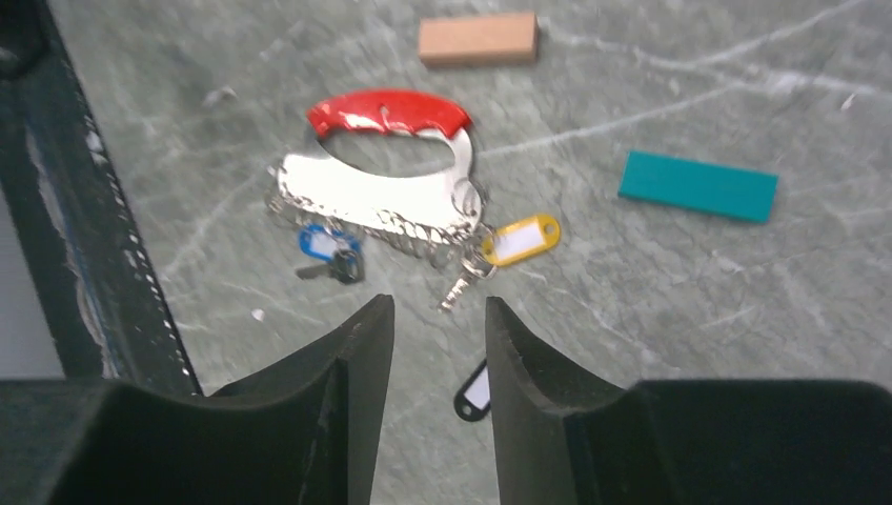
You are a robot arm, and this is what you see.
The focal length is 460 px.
Report the depth value at the small blue tag at pixel (320, 241). In inches, please.
12.6

Does the extended centerline of the gripper come within 2 in of the small blue tag at pixel (320, 241)?
no

Along the approach direction, how far is the teal block at pixel (720, 189) past the fingertips, in inches?
3.9

Check whether the teal block at pixel (720, 189) lies right of the TCP.
yes

